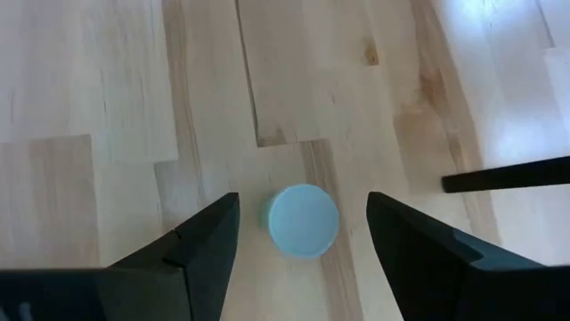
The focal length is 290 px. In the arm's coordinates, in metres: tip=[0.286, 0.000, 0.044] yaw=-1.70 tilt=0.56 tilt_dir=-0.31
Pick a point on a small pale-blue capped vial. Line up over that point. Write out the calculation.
Small pale-blue capped vial: pixel (303, 219)
Where the gripper would land: (311, 210)
Offset right in the picture ≈ -0.004 m
Offset up in the picture ≈ -0.003 m
Picture right, in the arm's axes = (cos(yaw), sin(yaw)) = (cos(-1.70), sin(-1.70)) = (-0.129, -0.992)
Picture up, in the arm's axes = (-sin(yaw), cos(yaw)) = (0.992, -0.129)
Move = offset right · picture right + offset up · picture up = -0.004 · (-0.129, -0.992) + (-0.003) · (0.992, -0.129) = (-0.002, 0.004) m
Target = tip + move = (0.286, 0.000) + (-0.002, 0.004) = (0.284, 0.004) m
Length of the move = √((-0.002)² + 0.004²) = 0.004 m
Lined up before the move (within 0.02 m)? 0.004 < 0.02, so yes
